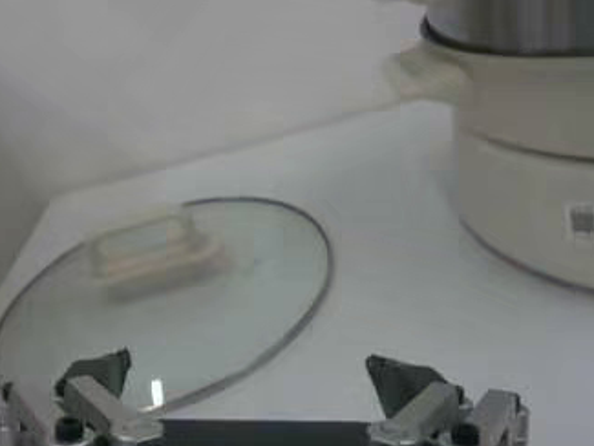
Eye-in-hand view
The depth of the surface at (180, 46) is 25.9 in.
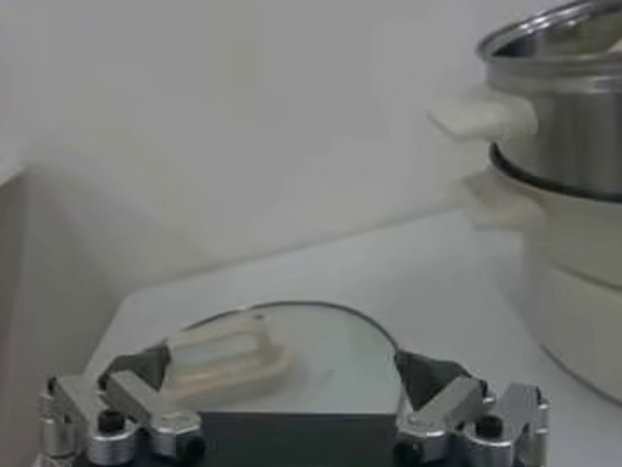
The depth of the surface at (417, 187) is 27.1 in.
